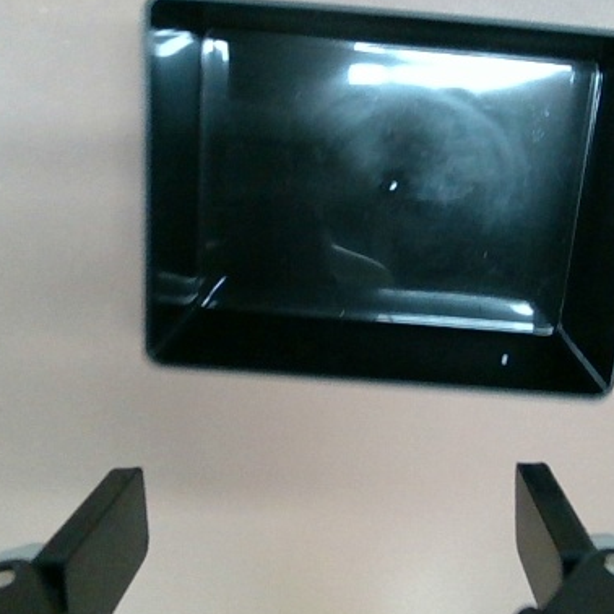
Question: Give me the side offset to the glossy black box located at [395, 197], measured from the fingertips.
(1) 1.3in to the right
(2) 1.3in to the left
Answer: 1

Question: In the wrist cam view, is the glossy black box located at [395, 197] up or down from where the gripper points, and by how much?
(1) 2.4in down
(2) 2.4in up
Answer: 2

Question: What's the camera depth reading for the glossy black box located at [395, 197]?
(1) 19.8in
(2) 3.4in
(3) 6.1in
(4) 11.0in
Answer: 1

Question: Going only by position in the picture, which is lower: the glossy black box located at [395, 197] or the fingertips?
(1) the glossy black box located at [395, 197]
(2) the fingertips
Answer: 2

